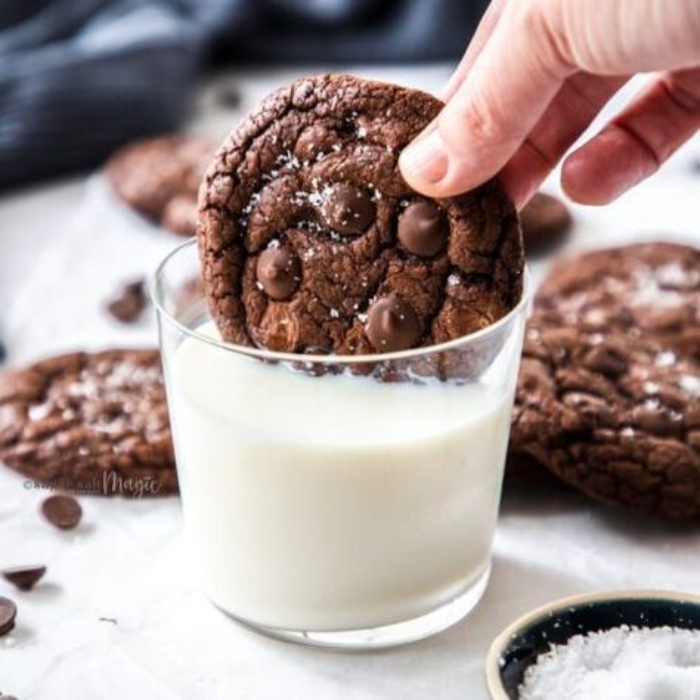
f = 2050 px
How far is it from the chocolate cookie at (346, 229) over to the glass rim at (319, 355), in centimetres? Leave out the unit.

3.0

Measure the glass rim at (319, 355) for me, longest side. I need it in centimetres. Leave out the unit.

7.9

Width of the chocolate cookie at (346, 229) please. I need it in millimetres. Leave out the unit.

77

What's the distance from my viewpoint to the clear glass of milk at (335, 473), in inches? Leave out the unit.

18.1

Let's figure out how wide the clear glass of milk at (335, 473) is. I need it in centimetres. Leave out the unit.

8.7

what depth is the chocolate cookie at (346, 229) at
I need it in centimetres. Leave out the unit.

46.8

